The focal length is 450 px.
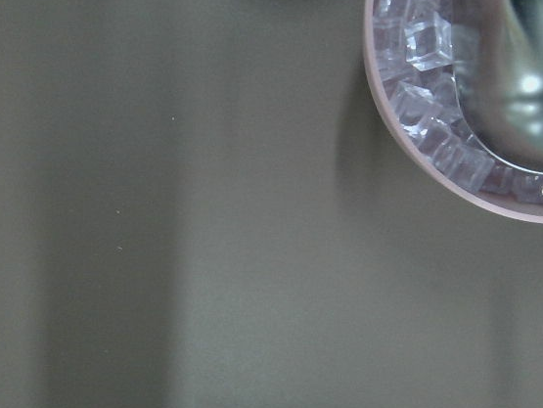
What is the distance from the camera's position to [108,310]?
32.0 centimetres

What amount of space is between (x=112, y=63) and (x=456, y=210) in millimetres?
262

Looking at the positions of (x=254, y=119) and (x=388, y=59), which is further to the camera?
(x=254, y=119)

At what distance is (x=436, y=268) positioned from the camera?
32.5 cm

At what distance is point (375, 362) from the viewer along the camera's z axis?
12.91 inches

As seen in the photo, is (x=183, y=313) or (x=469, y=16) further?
(x=183, y=313)

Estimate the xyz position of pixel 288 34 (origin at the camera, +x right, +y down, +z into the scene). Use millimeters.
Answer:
(11, -117, 310)

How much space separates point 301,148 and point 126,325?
176mm

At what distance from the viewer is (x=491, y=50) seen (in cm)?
23.9

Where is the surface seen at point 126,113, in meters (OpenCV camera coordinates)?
(-0.100, -0.062, 0.311)

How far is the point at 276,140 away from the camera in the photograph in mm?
315

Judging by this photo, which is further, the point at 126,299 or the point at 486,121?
the point at 126,299

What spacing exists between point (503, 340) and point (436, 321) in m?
0.052

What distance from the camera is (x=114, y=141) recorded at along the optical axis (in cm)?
31.2

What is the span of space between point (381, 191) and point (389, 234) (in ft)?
0.103

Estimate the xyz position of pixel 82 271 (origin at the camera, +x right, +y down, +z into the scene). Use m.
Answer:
(-0.132, 0.047, 0.317)

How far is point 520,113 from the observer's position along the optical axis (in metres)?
0.227

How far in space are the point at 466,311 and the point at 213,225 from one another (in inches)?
7.56

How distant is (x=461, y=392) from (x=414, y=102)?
21.8cm

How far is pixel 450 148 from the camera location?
251mm

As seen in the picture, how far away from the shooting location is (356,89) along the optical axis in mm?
314
